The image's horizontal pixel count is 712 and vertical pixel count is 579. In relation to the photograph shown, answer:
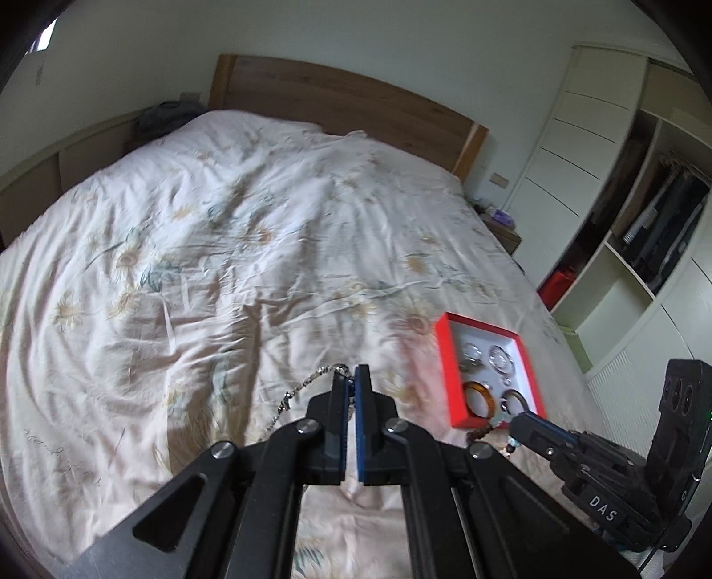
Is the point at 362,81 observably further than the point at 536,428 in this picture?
Yes

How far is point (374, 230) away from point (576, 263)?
5.452ft

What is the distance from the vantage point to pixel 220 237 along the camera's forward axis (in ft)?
1.58

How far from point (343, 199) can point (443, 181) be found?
83.1 centimetres

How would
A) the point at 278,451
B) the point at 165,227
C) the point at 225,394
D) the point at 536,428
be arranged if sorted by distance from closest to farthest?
the point at 278,451 → the point at 536,428 → the point at 225,394 → the point at 165,227

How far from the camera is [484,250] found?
91.0 centimetres

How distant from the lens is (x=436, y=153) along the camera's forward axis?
1630 mm

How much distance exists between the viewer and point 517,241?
1745 millimetres

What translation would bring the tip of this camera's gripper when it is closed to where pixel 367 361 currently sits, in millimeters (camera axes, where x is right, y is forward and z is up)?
(23, 268, -56)

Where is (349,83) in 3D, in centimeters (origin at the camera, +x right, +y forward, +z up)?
(-2.1, 130.6, 133.5)

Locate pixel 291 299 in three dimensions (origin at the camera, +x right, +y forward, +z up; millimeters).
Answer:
(-95, 422, 0)

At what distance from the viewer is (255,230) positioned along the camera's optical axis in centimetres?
54.4

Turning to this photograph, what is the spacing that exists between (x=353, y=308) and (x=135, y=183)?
0.73 meters

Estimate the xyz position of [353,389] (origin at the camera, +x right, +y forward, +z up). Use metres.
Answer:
(0.000, 0.110, -0.037)

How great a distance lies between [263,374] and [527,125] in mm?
2327

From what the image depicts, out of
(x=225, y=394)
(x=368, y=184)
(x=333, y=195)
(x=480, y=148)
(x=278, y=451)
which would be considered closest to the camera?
(x=278, y=451)

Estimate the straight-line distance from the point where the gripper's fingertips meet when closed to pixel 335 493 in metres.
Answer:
0.21

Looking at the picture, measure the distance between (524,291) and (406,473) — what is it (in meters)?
0.88

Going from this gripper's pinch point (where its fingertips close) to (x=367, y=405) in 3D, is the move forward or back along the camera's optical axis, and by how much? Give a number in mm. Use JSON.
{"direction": "back", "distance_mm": 39}

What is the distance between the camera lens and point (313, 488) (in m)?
0.24

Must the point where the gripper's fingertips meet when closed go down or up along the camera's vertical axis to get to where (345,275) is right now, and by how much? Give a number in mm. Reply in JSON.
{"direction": "up", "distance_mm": 81}

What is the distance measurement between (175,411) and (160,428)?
27mm

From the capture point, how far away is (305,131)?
117.9 centimetres

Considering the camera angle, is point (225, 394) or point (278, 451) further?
point (225, 394)

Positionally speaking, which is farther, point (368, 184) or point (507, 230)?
point (507, 230)

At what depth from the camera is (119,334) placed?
25.8 centimetres

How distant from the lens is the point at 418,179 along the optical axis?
4.190 feet
